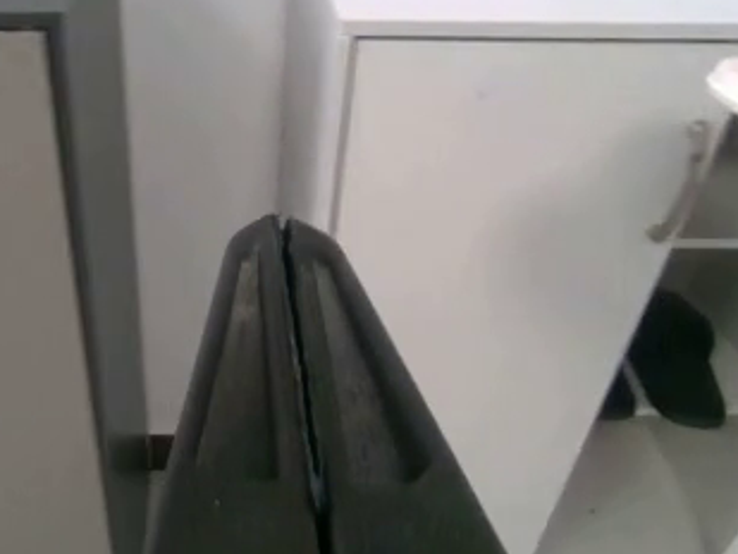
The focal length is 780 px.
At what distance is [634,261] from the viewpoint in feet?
2.057

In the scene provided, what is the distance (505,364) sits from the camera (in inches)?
26.66

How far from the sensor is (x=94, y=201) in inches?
22.31

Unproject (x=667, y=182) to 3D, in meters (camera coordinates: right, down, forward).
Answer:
(0.193, -0.063, 0.587)

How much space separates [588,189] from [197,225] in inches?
17.79

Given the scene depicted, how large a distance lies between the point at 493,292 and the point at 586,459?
51.0cm

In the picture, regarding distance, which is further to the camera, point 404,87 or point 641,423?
point 641,423

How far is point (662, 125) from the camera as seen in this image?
559 mm

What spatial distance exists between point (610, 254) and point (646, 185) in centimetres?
5.9

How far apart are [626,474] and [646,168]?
57.9cm

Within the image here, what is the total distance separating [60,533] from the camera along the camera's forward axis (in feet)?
2.478

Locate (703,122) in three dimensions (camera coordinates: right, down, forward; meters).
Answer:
(0.205, -0.098, 0.558)

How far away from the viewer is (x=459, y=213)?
57.7 cm

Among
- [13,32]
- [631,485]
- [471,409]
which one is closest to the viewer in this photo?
[13,32]

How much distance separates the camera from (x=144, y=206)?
2.789ft

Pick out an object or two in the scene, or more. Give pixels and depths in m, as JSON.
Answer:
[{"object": "shut door", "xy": [486, 244], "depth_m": 0.598}]

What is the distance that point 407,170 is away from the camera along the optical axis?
1.801 feet

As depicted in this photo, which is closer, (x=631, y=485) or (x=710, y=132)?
(x=710, y=132)
